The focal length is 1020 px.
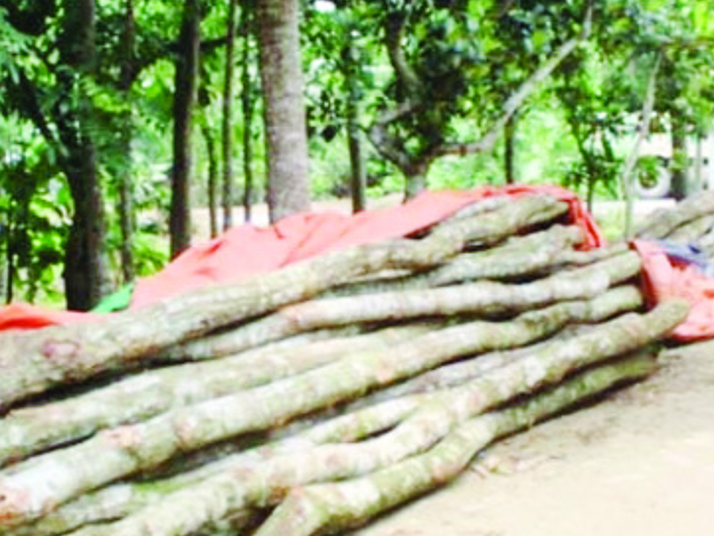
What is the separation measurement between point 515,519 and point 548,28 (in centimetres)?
662

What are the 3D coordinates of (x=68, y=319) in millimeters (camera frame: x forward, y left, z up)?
(4239, 1221, -218)

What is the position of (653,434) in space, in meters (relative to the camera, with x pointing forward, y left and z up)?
(4.92, -1.38, -0.78)

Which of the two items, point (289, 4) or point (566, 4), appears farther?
point (566, 4)

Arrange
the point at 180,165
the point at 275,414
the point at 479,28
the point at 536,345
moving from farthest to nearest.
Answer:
the point at 180,165, the point at 479,28, the point at 536,345, the point at 275,414

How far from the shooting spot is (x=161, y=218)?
2158 centimetres

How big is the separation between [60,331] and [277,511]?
1.00 meters

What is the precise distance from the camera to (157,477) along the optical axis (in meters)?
3.47

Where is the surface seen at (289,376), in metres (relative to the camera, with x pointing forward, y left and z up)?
(4.06, 0.27, -0.43)

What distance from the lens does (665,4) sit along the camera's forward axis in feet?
30.8

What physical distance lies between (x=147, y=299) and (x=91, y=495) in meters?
1.60

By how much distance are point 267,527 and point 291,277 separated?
4.31 ft

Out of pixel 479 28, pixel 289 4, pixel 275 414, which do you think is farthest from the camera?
pixel 479 28

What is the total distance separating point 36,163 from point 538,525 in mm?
9557

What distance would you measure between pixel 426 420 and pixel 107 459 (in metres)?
1.56

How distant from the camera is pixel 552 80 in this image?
38.5 feet

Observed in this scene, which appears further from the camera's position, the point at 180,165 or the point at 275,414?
the point at 180,165

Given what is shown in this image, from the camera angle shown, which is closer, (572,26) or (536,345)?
(536,345)

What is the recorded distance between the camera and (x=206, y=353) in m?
4.08

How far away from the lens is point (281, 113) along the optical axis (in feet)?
23.0

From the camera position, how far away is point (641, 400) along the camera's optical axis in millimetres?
5660

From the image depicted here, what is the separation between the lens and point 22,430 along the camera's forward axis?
3173 mm

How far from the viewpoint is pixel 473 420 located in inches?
183
